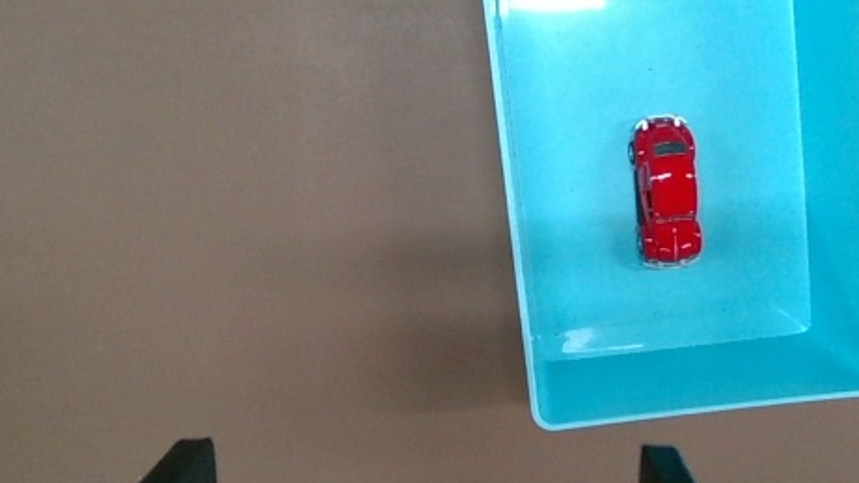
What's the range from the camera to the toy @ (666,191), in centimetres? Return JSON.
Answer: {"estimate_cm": 52.3}
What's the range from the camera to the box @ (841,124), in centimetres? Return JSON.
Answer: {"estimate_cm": 49.8}
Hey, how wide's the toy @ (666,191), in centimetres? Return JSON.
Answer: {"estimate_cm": 4.4}
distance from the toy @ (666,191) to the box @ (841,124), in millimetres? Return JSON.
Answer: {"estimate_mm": 127}
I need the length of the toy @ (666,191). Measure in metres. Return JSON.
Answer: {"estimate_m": 0.108}
